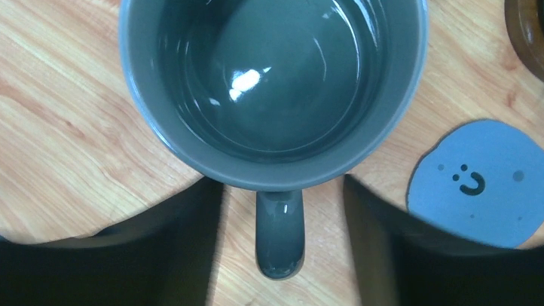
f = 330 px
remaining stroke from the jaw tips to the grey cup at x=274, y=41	4 cm
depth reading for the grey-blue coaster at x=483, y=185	19 cm
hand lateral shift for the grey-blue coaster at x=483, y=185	12 cm to the right
